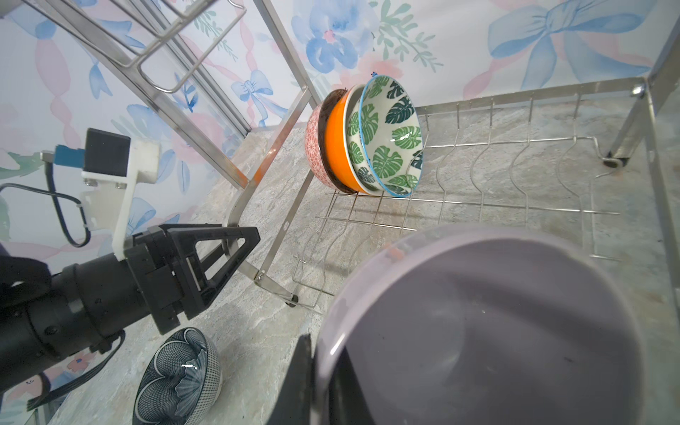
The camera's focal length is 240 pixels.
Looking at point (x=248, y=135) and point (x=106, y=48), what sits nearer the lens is point (x=106, y=48).
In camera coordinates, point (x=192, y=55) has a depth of 588 millimetres.
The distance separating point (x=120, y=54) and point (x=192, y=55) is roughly 544 millimetres.
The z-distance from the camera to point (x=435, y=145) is 356 millimetres.
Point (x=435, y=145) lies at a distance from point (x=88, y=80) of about 662 millimetres.
